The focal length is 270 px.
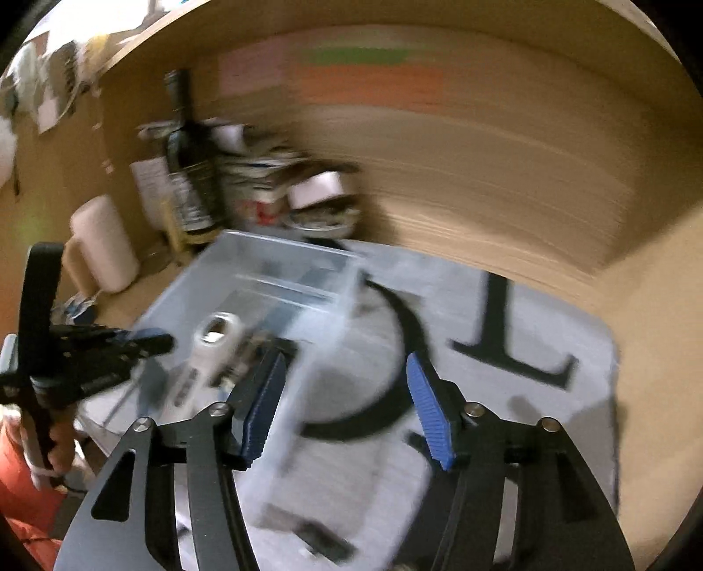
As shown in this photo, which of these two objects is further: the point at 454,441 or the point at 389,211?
the point at 389,211

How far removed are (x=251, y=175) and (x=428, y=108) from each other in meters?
0.25

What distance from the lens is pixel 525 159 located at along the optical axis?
10.61 inches

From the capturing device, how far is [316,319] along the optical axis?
0.30 m

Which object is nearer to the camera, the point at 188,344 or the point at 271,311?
the point at 188,344

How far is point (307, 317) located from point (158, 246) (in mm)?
362

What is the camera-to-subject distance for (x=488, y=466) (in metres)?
0.05

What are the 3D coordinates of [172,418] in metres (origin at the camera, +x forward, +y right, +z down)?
(0.182, -0.150, 0.110)

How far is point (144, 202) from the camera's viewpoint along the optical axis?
0.38 metres

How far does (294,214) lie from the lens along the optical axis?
0.38 metres

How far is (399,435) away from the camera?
202 millimetres

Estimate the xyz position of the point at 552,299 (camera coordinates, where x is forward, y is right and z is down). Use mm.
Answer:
(295, 287, 11)

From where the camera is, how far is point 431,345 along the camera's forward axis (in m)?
0.27

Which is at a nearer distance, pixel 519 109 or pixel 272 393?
pixel 272 393

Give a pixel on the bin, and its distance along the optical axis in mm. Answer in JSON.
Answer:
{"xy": [281, 251], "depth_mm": 278}

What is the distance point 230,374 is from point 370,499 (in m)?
0.16

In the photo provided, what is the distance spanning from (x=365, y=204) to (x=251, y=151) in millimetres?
200

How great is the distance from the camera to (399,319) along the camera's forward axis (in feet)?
0.97
